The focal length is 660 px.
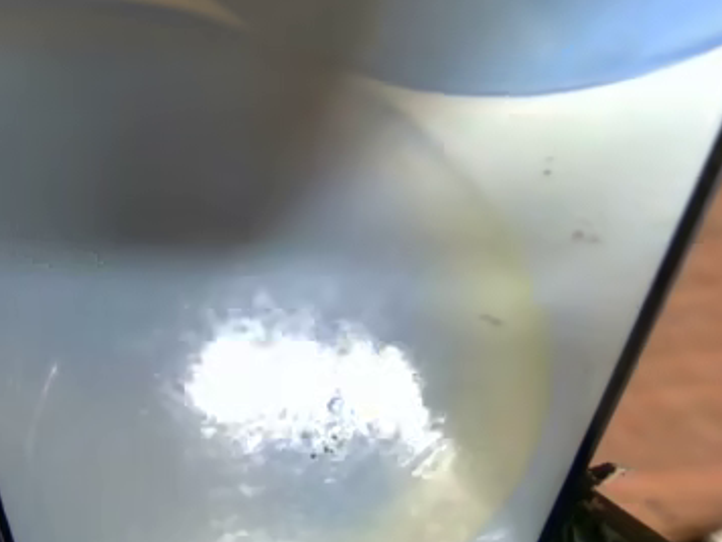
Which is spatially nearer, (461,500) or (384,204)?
(384,204)

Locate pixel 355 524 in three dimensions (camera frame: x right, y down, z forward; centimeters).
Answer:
(-0.1, 3.3, 8.5)

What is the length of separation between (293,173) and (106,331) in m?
0.03

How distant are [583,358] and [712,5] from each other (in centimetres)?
3.6

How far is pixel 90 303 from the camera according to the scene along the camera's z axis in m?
0.06

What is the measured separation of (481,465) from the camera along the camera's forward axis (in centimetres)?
8.3

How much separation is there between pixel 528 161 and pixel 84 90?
0.133ft

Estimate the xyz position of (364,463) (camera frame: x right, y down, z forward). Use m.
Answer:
(0.000, 0.023, 0.080)

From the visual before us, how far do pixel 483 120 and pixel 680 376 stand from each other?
0.232ft

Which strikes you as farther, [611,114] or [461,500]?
[461,500]

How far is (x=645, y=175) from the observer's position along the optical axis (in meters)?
0.07

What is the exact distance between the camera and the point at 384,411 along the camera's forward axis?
0.08 metres

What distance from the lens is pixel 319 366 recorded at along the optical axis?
0.237 ft

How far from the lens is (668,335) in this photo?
0.10 meters

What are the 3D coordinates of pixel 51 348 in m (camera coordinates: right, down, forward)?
(-0.033, 0.008, 0.066)

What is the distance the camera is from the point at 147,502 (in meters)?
0.08

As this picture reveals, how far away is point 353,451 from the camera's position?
0.259 ft

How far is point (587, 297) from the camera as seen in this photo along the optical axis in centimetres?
7.3
